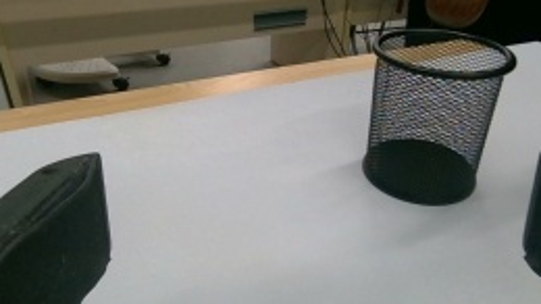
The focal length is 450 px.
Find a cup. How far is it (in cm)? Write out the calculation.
Pixel: (435, 167)
Edge pixels: (429, 202), (447, 32)
Size in pixels = √((447 - 429)² + (202 - 32)²) = 171 px
Real size ≈ 12.0 cm
Depth = focal length · real size / size in pixels = 450 · 12.0 / 171 = 31.6 cm
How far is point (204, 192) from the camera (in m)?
0.316
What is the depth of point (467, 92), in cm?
26.8
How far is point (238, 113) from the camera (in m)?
0.426
